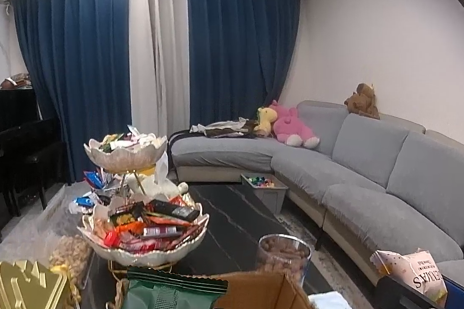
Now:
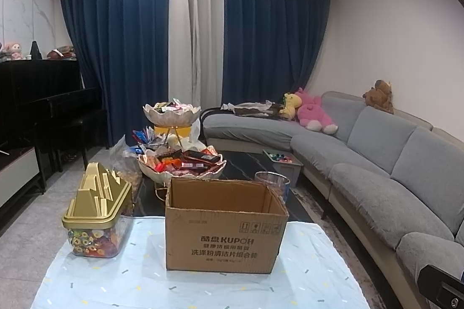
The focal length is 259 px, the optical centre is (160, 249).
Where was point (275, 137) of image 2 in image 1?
[254, 158]
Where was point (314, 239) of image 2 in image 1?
out of view
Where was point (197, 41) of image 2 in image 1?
[161, 58]
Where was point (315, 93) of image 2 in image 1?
[290, 103]
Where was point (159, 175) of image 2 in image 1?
[110, 253]
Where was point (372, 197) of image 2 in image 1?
[381, 226]
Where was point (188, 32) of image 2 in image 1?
[150, 48]
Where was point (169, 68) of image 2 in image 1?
[131, 90]
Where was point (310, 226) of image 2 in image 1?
[332, 300]
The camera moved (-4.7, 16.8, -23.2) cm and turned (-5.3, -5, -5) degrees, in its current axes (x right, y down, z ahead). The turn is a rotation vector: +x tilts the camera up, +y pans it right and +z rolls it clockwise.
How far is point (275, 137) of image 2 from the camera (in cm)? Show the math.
Same point in image 1: (254, 158)
Lens distortion: too large to triangulate
Estimated depth ~ 184.0 cm
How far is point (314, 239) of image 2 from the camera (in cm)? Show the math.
Same point in image 1: out of view, so can't triangulate
Estimated depth ~ 61.6 cm
